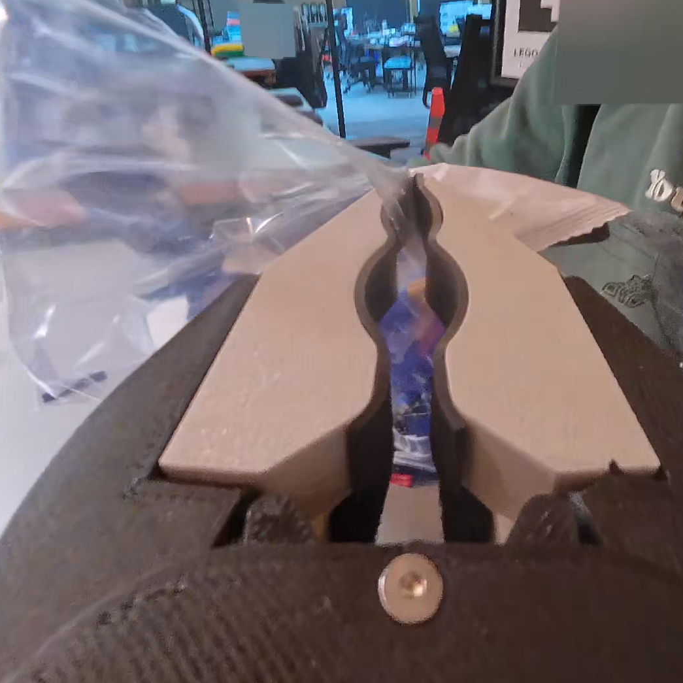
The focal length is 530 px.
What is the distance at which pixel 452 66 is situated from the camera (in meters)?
3.290

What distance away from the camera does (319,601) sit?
2.22 inches

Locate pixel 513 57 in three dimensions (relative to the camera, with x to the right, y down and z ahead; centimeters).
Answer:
(27.3, -44.8, 72.4)

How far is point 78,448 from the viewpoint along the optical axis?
0.251ft

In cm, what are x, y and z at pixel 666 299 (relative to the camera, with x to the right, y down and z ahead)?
(15.7, -2.1, 23.3)

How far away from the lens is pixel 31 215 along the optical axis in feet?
0.507

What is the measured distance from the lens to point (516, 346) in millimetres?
81

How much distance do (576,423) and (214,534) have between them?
46mm

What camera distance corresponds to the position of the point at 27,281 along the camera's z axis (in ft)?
0.533

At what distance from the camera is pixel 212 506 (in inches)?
2.72

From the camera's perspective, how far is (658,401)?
71 mm

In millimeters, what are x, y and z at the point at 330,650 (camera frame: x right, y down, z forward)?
(0, 26, 54)

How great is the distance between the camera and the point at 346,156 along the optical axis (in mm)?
128

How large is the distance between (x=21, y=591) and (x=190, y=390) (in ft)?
0.086
